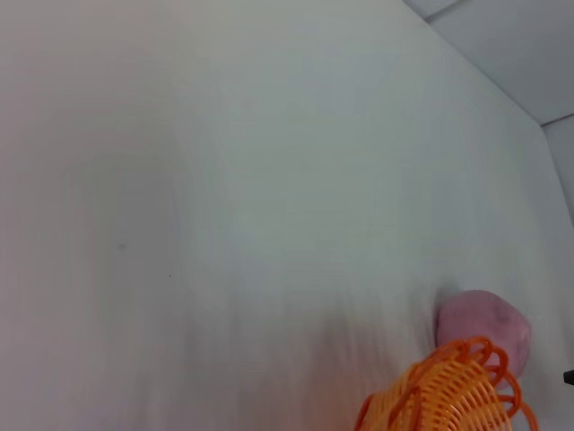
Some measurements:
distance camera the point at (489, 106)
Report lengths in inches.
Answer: 23.4 in
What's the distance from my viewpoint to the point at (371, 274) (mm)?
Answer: 308 mm
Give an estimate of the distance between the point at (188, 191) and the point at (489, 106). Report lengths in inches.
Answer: 18.6 in
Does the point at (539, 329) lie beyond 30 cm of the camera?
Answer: yes
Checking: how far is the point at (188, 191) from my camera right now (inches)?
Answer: 8.6 in
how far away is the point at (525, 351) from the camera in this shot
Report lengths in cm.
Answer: 32.9 cm
